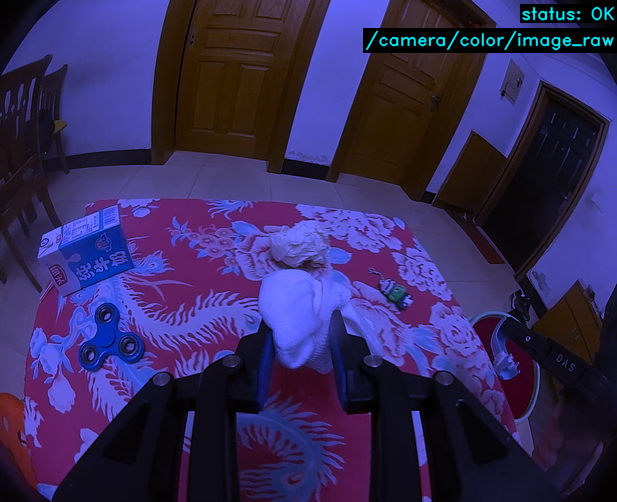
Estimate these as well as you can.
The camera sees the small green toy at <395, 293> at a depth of 11 inches.
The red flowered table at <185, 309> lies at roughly 8 inches from the camera.
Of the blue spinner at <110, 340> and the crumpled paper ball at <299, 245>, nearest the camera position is the blue spinner.
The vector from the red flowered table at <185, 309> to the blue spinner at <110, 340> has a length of 3 inches.
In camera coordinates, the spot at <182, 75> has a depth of 46 inches.
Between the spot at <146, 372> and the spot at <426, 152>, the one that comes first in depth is the spot at <146, 372>.
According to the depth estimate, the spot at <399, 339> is 10 inches from the camera.
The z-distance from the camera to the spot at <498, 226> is 80 inches.
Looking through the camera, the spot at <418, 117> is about 66 inches away.
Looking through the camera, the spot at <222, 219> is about 12 inches away.
